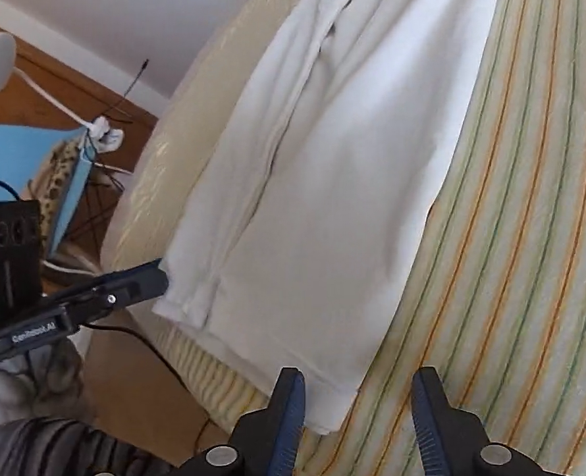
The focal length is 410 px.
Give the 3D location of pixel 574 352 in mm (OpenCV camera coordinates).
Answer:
(82, 33, 95)

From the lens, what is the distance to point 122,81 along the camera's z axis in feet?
4.818

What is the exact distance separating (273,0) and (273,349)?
40.4 cm

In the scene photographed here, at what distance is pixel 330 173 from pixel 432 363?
0.302 feet

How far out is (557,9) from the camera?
0.420 feet

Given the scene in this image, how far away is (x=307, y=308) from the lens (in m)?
0.165

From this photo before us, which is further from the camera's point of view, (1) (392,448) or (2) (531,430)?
(1) (392,448)

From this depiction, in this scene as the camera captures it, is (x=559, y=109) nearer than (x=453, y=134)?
Yes

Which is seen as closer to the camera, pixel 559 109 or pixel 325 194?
pixel 559 109

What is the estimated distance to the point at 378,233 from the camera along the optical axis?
0.153 m

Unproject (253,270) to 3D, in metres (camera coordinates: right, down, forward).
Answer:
(-0.019, 0.016, 0.197)

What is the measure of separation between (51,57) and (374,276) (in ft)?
5.459

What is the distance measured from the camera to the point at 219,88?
1.266 ft

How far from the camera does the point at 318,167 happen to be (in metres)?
0.181

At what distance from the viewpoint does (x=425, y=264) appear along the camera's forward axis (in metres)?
0.143

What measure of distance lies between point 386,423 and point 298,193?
106 millimetres

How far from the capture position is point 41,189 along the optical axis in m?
0.770
